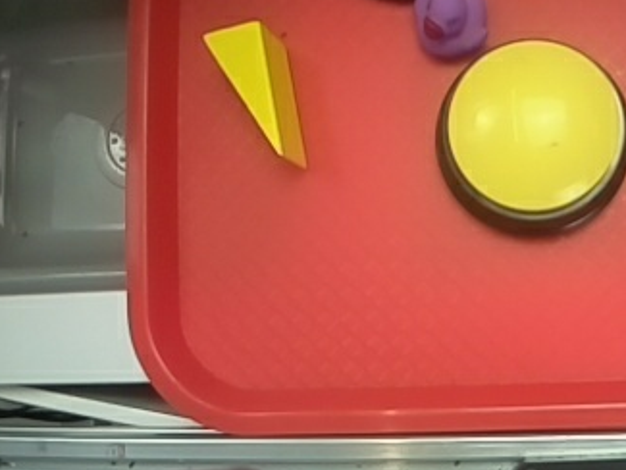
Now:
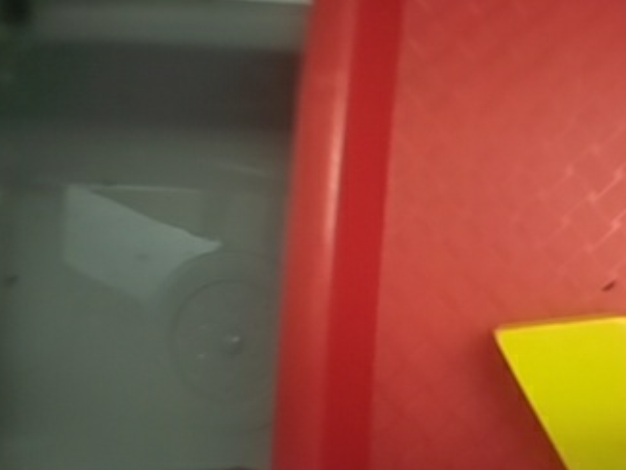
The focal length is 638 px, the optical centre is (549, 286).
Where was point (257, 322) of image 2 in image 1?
hidden
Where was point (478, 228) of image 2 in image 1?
[219, 14]
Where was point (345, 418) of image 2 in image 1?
[158, 100]
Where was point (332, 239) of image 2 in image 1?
[146, 19]
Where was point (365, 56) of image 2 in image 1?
out of view
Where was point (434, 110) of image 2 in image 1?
out of view
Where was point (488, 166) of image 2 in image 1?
out of view
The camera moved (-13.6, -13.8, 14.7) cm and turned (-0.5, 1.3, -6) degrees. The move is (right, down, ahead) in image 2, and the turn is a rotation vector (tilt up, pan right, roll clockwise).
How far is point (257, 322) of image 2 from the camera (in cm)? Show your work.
Same point in image 1: hidden, so can't triangulate
Depth by eye ≈ 20.4 cm
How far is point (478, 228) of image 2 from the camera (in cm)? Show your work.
Same point in image 1: (219, 14)
Lens distortion: too large to triangulate
Depth by eye ≈ 14.6 cm
